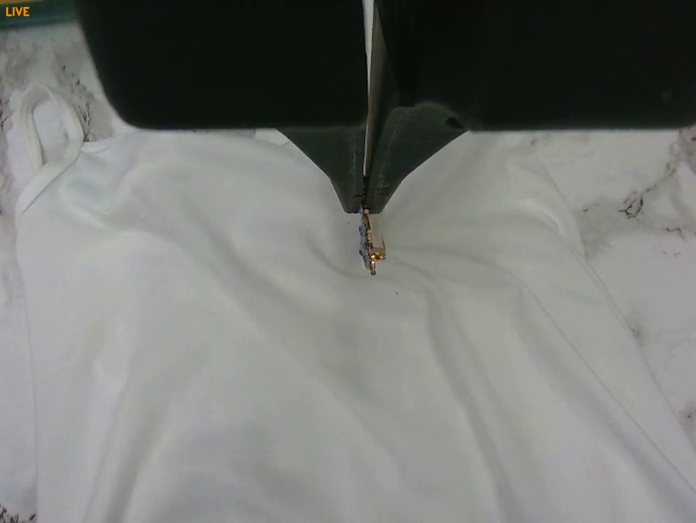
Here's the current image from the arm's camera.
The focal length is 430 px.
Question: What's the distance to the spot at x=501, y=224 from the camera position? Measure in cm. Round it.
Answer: 19

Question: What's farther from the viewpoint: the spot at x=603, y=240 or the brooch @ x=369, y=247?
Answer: spot at x=603, y=240

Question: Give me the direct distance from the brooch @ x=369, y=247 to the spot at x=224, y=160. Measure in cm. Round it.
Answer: 11

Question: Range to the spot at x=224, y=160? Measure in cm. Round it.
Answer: 22

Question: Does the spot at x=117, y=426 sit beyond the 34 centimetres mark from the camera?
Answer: No.

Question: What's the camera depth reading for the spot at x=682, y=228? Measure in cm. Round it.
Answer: 19

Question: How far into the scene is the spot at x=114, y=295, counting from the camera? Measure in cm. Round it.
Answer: 21

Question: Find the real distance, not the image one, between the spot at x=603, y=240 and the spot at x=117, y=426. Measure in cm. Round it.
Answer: 23

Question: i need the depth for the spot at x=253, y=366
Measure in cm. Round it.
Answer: 19

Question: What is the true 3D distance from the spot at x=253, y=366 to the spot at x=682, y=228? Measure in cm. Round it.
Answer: 20

